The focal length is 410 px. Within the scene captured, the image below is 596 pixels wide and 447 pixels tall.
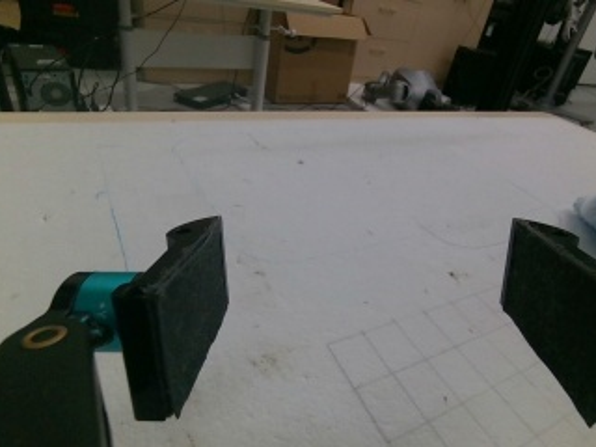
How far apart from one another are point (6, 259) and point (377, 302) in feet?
0.595

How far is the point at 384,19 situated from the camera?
8.874 ft

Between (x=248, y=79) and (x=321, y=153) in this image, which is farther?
(x=248, y=79)

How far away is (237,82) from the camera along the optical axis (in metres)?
2.392

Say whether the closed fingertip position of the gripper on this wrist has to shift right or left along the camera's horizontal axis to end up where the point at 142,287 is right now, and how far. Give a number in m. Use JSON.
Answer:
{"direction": "left", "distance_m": 0.043}

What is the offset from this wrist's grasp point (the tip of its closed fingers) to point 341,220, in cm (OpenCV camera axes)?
(1.2, -0.9, 15.9)

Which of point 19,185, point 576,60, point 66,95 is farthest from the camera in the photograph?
point 576,60

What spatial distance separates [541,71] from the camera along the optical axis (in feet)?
9.994

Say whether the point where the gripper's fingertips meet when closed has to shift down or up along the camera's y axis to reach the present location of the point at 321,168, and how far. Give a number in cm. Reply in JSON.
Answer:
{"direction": "up", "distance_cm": 5.3}

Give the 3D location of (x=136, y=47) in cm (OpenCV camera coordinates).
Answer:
(-65.1, -71.5, 168.2)

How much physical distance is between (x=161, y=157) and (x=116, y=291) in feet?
0.844

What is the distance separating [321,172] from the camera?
32.8cm

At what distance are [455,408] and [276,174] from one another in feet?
0.674

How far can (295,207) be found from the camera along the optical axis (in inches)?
10.90

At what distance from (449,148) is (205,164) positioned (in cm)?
26.2

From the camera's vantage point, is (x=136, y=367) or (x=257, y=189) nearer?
(x=136, y=367)

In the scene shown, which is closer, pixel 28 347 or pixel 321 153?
pixel 28 347

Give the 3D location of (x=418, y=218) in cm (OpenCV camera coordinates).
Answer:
(8.7, -0.3, 28.8)

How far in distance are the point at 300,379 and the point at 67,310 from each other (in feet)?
0.364

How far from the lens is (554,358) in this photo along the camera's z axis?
7.9 centimetres

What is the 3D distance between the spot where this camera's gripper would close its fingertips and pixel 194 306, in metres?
0.050

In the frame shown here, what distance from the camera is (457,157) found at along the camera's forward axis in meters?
0.403

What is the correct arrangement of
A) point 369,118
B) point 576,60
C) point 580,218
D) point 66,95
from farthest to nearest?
point 576,60 → point 66,95 → point 369,118 → point 580,218

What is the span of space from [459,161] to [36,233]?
0.354 meters

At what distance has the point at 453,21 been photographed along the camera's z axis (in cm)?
289.3

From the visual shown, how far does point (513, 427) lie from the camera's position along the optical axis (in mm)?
159

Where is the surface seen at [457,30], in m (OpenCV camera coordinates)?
(1.196, -1.448, 2.943)
